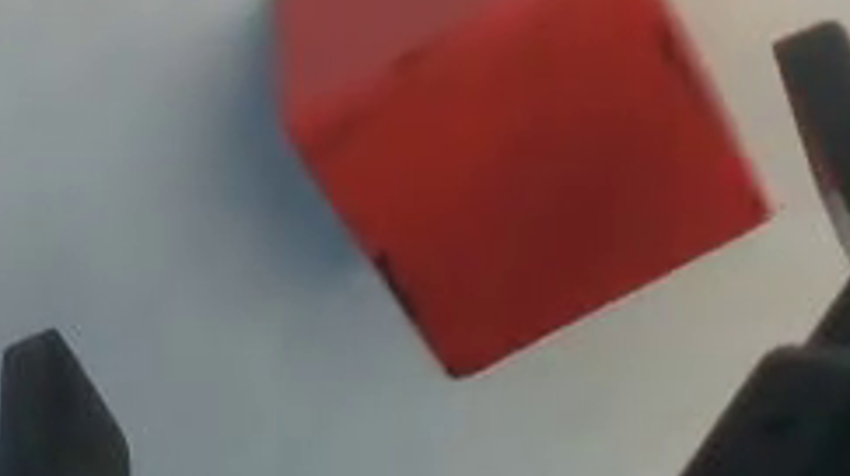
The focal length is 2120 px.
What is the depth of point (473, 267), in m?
0.289
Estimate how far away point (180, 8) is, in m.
0.320
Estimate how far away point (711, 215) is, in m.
0.284
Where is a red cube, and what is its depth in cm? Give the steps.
Pixel: (501, 110)
Edges: (323, 192), (672, 13)
Size in pixels = sqrt((672 - 323)^2 + (192 - 13)^2) = 392 px
Real size: about 4.9 cm
Distance = focal length * real size / size in pixels = 2120 * 4.9 / 392 = 26.5 cm
